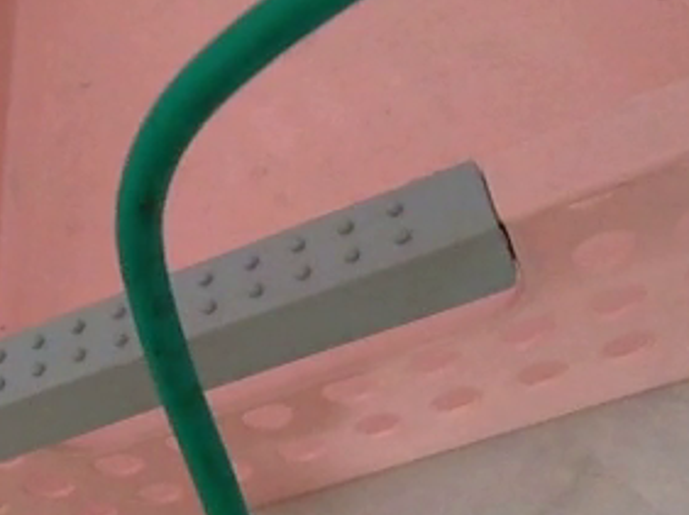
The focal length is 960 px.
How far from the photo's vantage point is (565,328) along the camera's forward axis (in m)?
0.151

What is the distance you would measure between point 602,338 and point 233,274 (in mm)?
67

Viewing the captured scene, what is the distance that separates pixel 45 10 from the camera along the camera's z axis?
0.331 m

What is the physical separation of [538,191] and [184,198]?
0.153 m

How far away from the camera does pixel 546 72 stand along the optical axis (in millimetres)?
231

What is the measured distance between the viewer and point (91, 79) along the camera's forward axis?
0.298 m

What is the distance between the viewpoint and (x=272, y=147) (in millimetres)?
251

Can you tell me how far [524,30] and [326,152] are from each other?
5.6 centimetres

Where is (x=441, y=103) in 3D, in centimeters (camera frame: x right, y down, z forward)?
(2.3, -3.7, 23.8)

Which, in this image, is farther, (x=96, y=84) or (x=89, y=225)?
(x=96, y=84)

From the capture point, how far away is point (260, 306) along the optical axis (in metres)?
0.118

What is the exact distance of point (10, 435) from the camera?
129 mm

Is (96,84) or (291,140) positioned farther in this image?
(96,84)

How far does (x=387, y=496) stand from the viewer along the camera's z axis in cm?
18.7

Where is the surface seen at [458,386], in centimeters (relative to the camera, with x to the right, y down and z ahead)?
(1.9, 2.2, 16.2)

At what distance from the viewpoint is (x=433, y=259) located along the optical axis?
115mm

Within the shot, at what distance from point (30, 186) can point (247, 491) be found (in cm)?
13.7

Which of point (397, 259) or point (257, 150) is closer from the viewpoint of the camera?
point (397, 259)

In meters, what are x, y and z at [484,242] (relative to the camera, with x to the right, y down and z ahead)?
(0.016, -0.002, 0.114)

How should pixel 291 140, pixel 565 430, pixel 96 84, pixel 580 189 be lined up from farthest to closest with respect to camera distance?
pixel 96 84, pixel 291 140, pixel 565 430, pixel 580 189

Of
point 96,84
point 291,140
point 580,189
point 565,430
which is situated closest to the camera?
point 580,189

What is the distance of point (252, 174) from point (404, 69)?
0.152 feet
